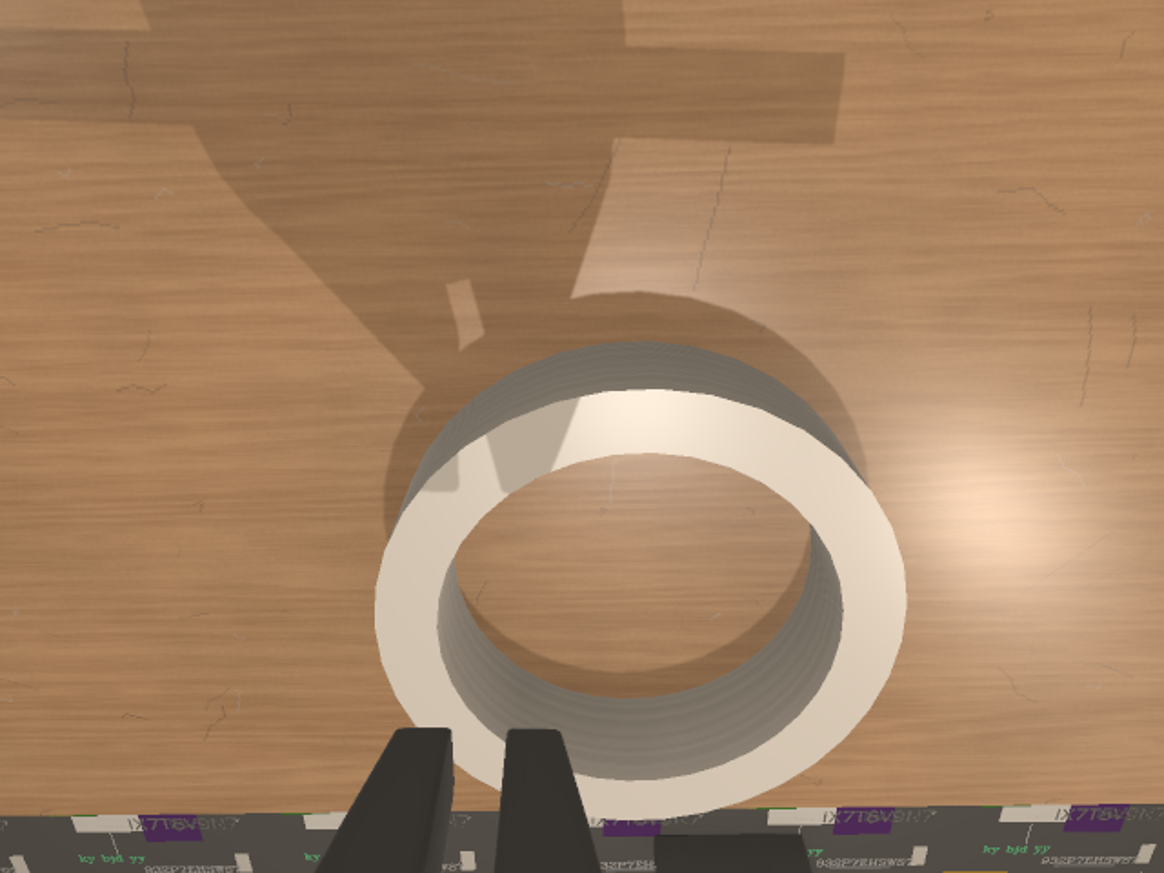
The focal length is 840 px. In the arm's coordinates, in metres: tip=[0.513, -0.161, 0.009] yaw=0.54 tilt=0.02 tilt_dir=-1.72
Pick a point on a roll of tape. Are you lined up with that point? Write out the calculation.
Roll of tape: at (693, 726)
Spot straight below the gripper: (518, 488)
Offset right in the picture ≈ 0.039 m
Offset up in the picture ≈ -0.052 m
Picture right, in the arm's axes = (cos(yaw), sin(yaw)) = (cos(0.54), sin(0.54)) = (0.858, 0.514)
Picture up, in the arm's axes = (-sin(yaw), cos(yaw)) = (-0.514, 0.858)
Move = offset right × picture right + offset up × picture up = 0.039 × (0.858, 0.514) + (-0.052) × (-0.514, 0.858) = (0.060, -0.025) m
Target = tip + move = (0.513, -0.161) + (0.060, -0.025) = (0.573, -0.186) m
Length of the move = √(0.060² + (-0.025)²) = 0.065 m
Lined up (within 0.02 m)? 0.065 ≥ 0.02, so no
